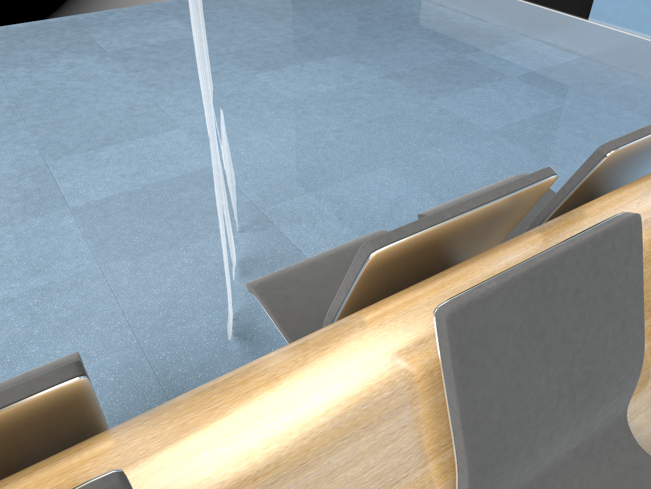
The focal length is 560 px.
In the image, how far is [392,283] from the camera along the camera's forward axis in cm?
117

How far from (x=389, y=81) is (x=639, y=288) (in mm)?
2989

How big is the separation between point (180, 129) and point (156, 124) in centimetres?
17

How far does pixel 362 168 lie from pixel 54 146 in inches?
66.5

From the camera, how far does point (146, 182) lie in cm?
280

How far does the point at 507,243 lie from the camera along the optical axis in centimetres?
117

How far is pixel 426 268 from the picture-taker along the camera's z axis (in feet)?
3.99

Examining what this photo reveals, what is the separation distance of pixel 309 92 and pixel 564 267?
2.95 meters

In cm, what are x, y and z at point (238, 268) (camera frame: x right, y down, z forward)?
(-35, 10, 228)

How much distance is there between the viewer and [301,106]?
3.50 meters

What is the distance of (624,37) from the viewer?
3916 millimetres

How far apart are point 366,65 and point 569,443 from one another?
339 cm

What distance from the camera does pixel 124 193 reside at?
2718 mm

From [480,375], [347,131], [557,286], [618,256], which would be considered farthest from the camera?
[347,131]

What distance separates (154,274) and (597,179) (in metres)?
1.63

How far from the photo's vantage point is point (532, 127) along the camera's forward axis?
130 inches

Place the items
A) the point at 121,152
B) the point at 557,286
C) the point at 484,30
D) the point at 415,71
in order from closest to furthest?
the point at 557,286 → the point at 121,152 → the point at 415,71 → the point at 484,30

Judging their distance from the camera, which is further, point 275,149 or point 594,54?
point 594,54

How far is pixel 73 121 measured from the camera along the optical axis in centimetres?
332

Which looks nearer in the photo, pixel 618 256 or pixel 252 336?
pixel 618 256

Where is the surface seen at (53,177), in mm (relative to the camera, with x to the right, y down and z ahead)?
(-1360, -332, 2822)

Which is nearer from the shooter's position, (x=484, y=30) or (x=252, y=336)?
(x=252, y=336)

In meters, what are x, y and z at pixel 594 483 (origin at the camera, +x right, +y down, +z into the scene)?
(0.55, 0.49, 1.16)
